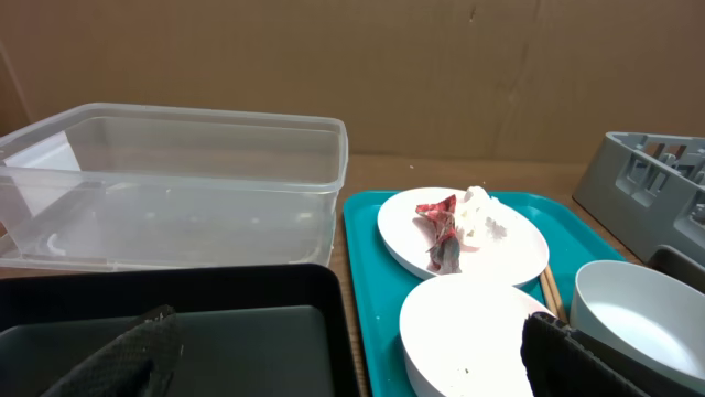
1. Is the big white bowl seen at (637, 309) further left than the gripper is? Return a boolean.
False
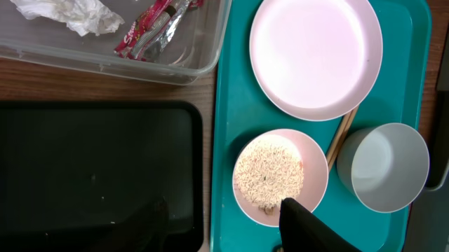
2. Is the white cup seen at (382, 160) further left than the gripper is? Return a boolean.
False
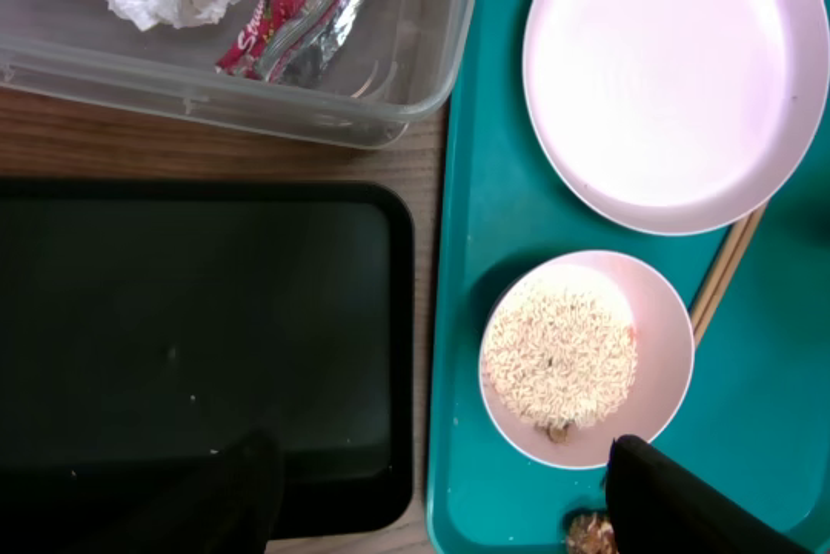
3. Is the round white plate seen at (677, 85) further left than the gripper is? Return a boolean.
False
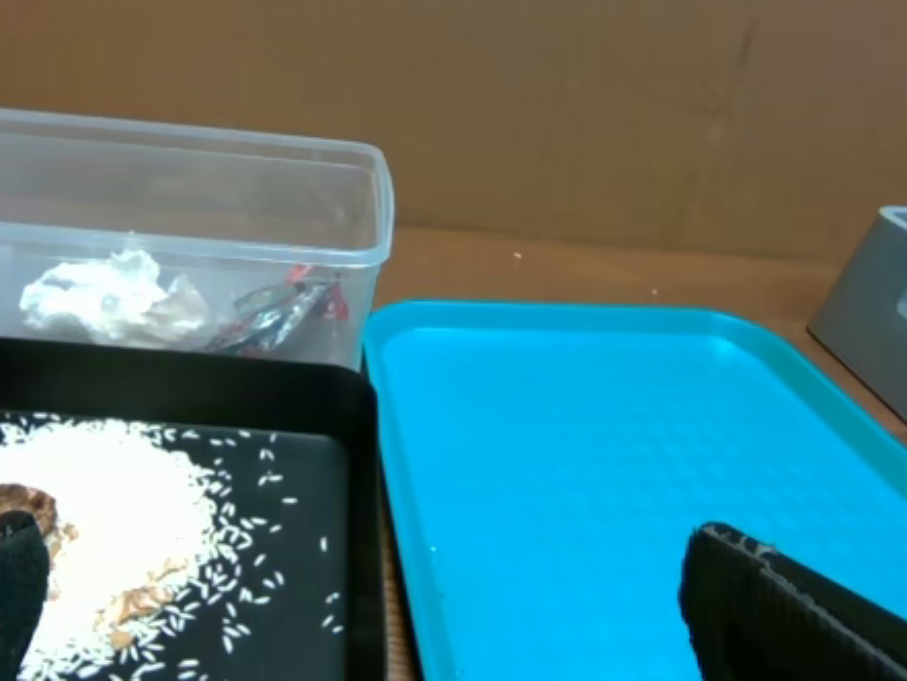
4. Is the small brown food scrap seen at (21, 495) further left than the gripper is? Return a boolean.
True
